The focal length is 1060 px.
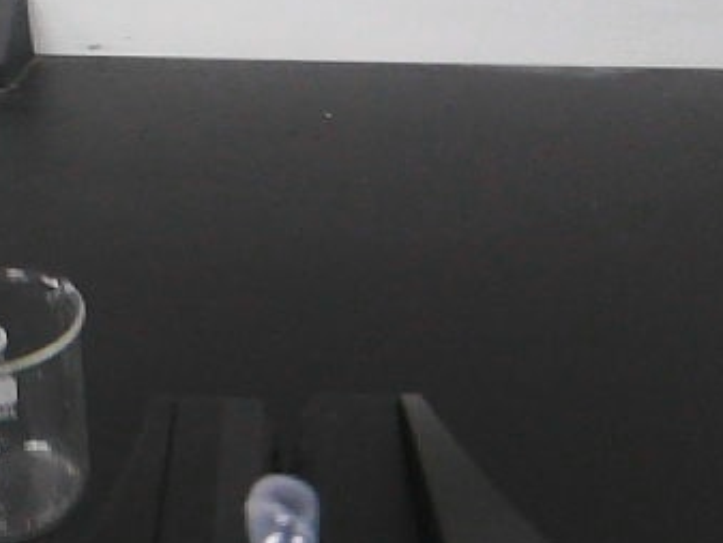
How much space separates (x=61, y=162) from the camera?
758mm

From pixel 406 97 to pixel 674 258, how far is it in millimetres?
294

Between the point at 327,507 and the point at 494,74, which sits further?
the point at 494,74

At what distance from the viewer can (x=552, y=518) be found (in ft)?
1.57

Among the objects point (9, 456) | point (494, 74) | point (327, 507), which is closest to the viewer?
point (327, 507)

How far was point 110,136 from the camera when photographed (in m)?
0.80

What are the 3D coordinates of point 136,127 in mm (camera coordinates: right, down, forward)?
(-177, -113, 818)

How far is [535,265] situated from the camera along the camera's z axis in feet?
2.16

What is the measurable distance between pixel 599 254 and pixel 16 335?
0.37m

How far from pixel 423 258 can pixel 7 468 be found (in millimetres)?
306

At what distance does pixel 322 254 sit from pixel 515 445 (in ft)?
0.64

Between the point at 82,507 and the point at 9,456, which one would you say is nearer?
the point at 9,456

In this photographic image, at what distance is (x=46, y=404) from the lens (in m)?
0.42

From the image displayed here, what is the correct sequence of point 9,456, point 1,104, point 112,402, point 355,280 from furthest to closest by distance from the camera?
1. point 1,104
2. point 355,280
3. point 112,402
4. point 9,456

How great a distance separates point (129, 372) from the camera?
1.802ft

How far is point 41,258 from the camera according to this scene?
25.25 inches

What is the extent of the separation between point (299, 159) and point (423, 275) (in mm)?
178

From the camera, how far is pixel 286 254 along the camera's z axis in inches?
25.91

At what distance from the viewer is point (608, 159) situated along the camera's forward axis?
79.2 centimetres

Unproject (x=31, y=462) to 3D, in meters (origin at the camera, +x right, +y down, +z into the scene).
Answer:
(-0.136, 0.078, 0.434)

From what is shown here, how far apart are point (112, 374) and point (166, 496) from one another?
462 mm

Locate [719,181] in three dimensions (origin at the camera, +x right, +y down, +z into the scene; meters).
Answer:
(0.251, -0.065, 0.767)

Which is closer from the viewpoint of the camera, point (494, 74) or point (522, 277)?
point (522, 277)
